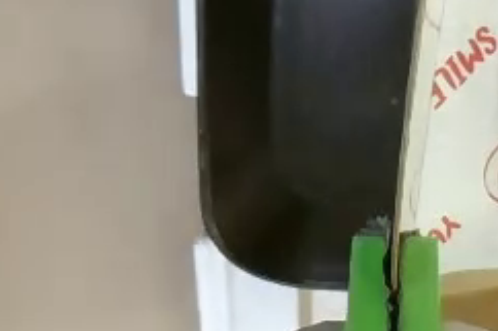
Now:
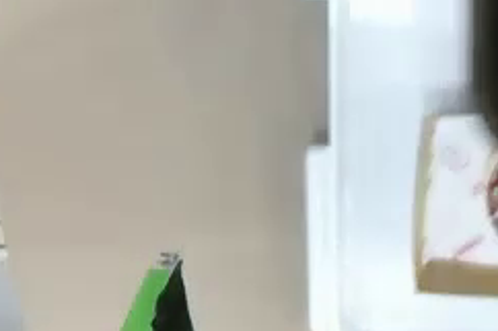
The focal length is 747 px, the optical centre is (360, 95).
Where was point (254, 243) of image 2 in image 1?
[155, 328]
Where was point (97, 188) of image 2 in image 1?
[8, 273]
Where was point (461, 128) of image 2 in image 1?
hidden
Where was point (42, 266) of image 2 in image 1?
out of view
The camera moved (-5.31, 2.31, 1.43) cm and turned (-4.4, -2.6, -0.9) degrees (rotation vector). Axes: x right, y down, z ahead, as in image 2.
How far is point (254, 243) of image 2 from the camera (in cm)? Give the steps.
Same point in image 1: (155, 328)
Lens distortion: too large to triangulate
Depth ≈ 52.5 cm
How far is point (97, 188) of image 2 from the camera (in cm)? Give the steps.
Same point in image 1: (8, 273)
Lens distortion: too large to triangulate
Depth ≈ 51.9 cm
